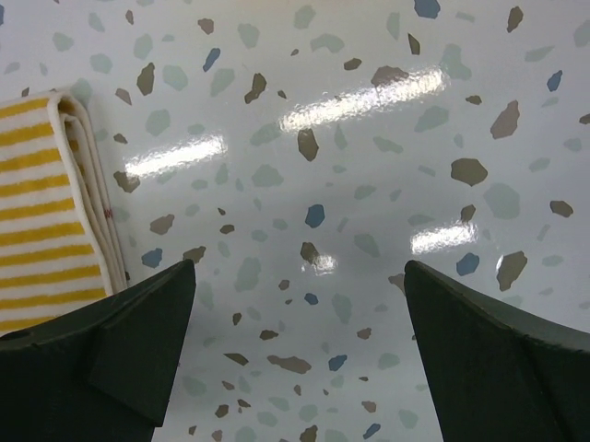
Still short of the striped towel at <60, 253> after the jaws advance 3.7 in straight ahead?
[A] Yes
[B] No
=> B
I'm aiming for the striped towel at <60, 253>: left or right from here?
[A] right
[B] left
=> B
